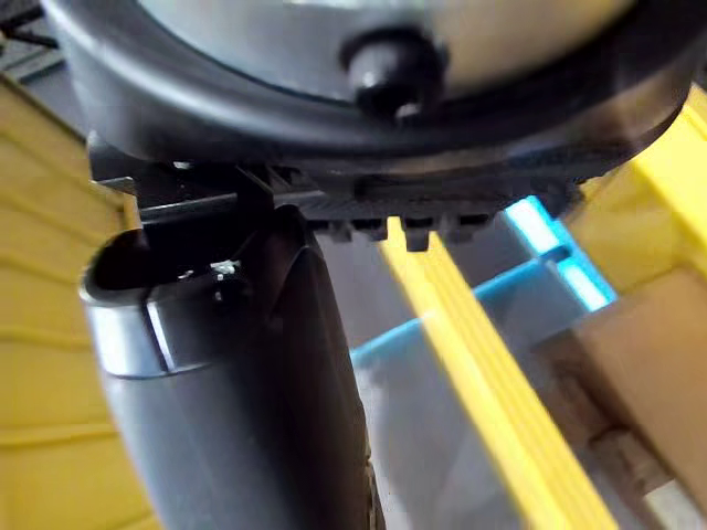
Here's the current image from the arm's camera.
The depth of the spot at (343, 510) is 0.077 meters.
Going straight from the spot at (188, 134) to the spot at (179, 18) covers 0.015 meters.
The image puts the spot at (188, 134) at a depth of 0.052 meters.
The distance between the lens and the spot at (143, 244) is 0.065 meters.
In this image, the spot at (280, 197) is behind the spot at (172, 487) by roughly 0.022 meters.
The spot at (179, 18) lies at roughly 0.043 meters from the camera.
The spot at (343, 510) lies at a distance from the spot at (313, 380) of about 0.033 meters.
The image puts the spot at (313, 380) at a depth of 0.071 meters.
